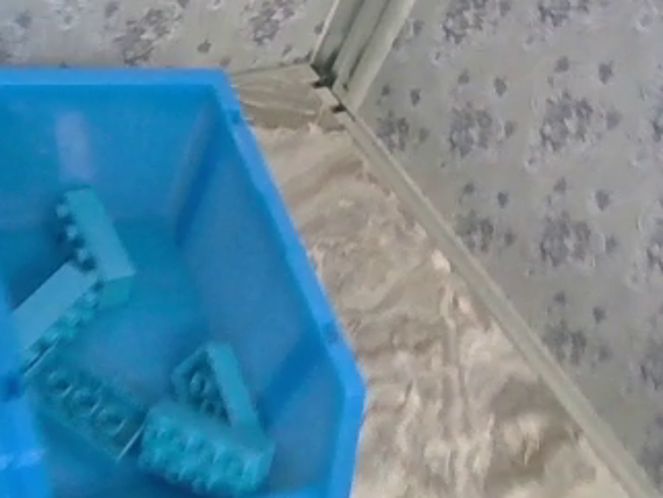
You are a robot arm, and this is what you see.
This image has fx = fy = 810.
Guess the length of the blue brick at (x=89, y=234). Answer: Approximately 7.1 centimetres.
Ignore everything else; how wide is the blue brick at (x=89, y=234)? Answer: Probably around 3.0 centimetres.
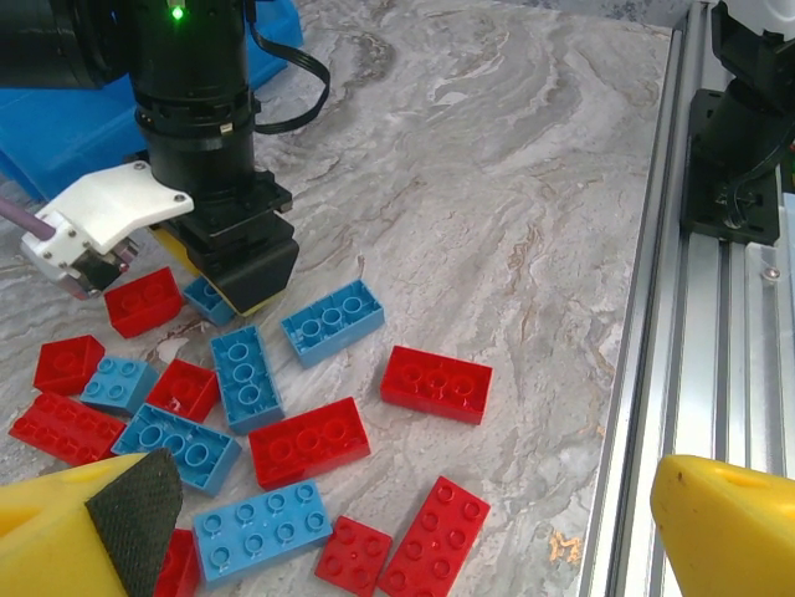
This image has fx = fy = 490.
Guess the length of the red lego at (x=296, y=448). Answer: Approximately 6.4 centimetres.
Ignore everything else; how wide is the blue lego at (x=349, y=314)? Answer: Probably around 3.8 centimetres.
